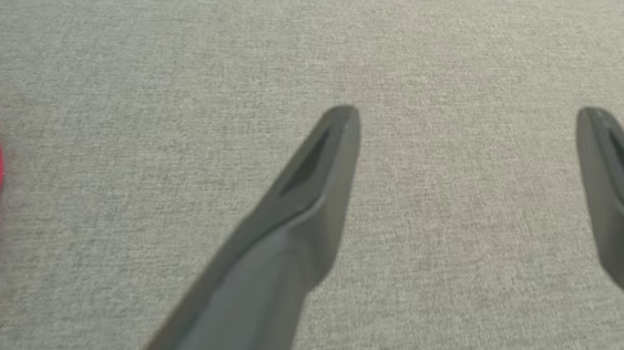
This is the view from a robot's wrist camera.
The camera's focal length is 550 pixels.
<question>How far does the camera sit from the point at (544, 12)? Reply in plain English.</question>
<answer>Measured from the camera, the point at (544, 12) is 33.4 centimetres away.</answer>
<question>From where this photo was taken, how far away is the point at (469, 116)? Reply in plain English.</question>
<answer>The distance from the camera to the point at (469, 116) is 25.1 centimetres.</answer>
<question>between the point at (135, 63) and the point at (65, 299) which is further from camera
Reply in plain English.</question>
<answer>Between the point at (135, 63) and the point at (65, 299), the object deeper in the scene is the point at (135, 63).</answer>
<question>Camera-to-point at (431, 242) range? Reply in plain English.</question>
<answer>The point at (431, 242) has a depth from the camera of 20.6 centimetres.</answer>
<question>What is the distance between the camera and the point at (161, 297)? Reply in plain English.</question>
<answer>From the lens, the point at (161, 297) is about 19.8 centimetres away.</answer>
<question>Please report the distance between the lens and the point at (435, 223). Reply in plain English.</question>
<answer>From where the picture was taken, the point at (435, 223) is about 21.1 centimetres away.</answer>
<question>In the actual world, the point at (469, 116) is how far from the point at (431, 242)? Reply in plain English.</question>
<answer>Taking depth into account, the point at (469, 116) and the point at (431, 242) are 7.6 centimetres apart.</answer>
